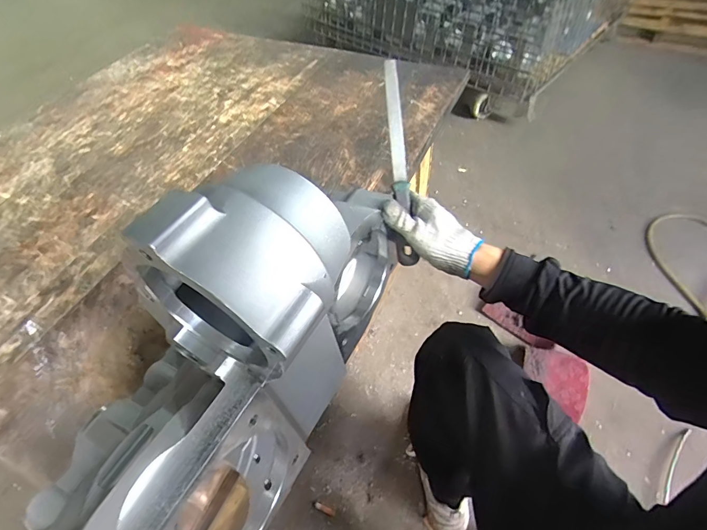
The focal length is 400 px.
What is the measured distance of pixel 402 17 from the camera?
178.5cm

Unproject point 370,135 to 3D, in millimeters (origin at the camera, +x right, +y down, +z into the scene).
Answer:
(36, -270, 834)

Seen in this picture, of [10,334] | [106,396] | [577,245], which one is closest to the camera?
[106,396]

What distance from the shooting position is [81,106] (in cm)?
98.1

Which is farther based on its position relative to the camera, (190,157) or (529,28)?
(529,28)

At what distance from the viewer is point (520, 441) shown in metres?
0.497

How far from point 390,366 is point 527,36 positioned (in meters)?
1.218

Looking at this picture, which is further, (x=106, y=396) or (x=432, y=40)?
(x=432, y=40)

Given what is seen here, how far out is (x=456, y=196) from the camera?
1.408m

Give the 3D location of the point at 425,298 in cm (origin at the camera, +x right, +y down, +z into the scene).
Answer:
(20.7, 9.7, 114.3)

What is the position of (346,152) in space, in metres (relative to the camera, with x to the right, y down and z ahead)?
(-0.014, -0.227, 0.805)

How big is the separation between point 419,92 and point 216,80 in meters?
0.524

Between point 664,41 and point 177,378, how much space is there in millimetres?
2116

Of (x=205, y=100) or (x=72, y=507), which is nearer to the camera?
(x=72, y=507)

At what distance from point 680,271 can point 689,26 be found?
1.051m

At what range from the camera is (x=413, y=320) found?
1.120 m

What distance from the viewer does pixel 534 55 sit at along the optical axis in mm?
1382

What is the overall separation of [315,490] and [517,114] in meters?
1.480

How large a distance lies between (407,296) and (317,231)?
0.910m

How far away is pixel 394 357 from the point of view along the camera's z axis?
3.458 ft

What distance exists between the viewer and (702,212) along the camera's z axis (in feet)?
3.956

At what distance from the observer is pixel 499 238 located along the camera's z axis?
131.4cm

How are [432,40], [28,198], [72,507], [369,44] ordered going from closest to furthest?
[72,507] → [28,198] → [432,40] → [369,44]
